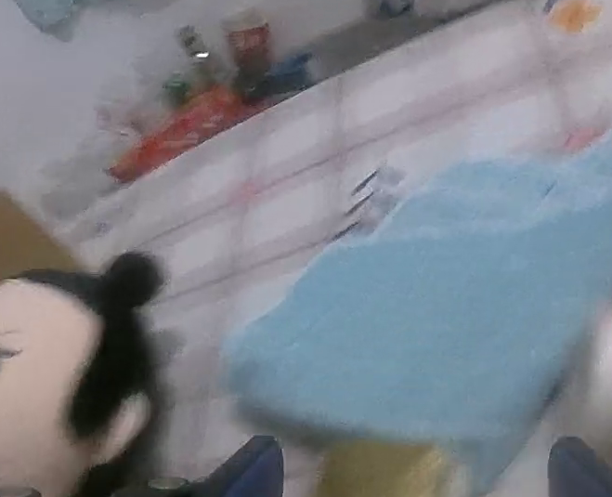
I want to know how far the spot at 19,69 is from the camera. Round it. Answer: 175 centimeters
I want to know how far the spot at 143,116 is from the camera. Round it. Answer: 176 centimeters
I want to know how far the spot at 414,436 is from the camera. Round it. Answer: 25 centimeters
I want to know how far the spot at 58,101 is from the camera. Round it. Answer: 185 centimeters
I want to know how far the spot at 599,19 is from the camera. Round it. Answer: 40 centimeters
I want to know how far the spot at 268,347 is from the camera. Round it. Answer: 32 centimeters
